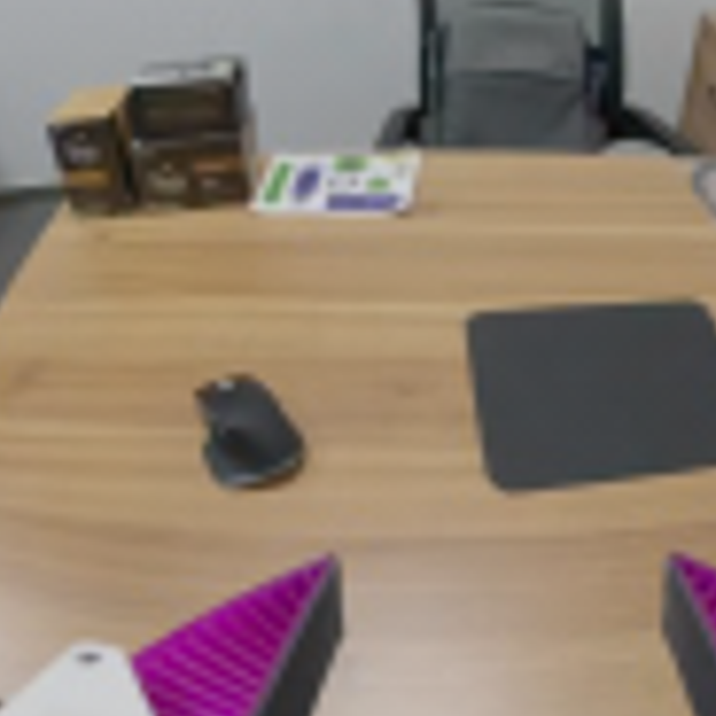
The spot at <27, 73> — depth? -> 197.2 centimeters.
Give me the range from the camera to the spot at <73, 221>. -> 84.8 centimeters.
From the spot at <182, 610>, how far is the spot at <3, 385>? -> 33.8 centimeters.
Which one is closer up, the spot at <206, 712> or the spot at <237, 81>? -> The spot at <206, 712>.
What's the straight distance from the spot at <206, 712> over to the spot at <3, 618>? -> 48.3 centimeters.
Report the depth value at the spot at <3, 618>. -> 46.9 centimeters.
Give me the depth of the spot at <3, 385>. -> 65.2 centimeters.
